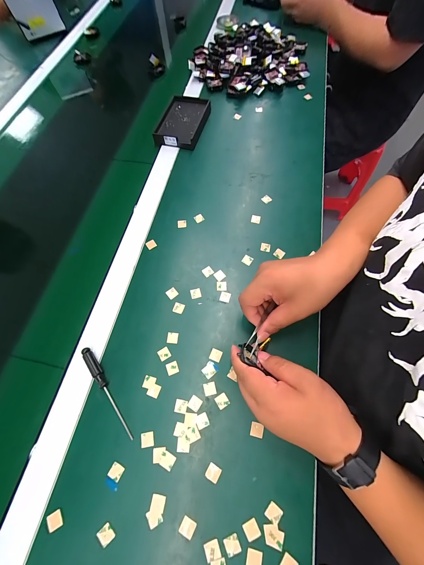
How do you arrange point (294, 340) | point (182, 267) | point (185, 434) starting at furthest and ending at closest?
point (182, 267) → point (294, 340) → point (185, 434)

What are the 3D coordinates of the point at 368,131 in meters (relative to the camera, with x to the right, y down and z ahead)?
(0.520, -0.500, 0.746)

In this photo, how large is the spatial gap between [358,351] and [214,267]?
224 mm

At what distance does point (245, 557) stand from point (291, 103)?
785 millimetres

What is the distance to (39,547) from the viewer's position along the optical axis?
24.5 centimetres

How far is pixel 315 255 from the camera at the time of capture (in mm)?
287

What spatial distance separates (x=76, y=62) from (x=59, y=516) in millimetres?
1007

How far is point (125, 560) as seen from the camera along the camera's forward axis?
238 mm

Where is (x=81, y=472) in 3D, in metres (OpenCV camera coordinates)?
(-0.156, 0.229, 0.270)

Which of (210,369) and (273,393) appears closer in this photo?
(273,393)

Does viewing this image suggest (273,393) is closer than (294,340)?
Yes

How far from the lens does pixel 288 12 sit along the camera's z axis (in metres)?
0.67

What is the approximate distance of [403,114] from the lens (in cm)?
75.7

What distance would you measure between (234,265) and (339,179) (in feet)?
4.47

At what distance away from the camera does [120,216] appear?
1.721 feet

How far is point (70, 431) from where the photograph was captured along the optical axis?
0.936 feet

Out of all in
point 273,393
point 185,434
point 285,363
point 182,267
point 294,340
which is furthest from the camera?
point 182,267

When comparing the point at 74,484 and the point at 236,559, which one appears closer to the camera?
the point at 236,559

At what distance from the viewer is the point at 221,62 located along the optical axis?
1.796ft

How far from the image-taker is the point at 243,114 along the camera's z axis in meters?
0.52

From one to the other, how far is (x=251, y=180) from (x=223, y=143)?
0.12 meters

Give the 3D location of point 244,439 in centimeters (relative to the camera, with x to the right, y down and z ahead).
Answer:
(4.0, 19.4, 27.8)

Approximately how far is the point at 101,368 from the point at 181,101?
0.58 metres
